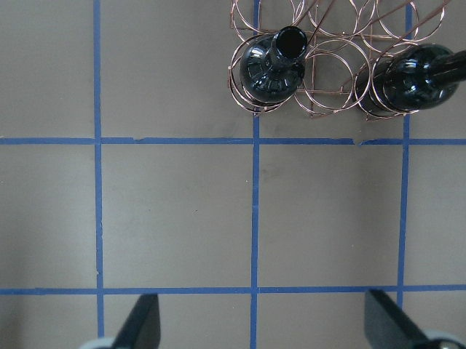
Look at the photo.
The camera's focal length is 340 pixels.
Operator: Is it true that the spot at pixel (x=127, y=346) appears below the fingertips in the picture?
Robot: yes
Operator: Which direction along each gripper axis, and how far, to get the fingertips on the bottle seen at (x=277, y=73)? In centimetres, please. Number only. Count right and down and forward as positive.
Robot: 3.0, -14.3, 18.8
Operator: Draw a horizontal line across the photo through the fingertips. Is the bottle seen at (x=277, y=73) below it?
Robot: no
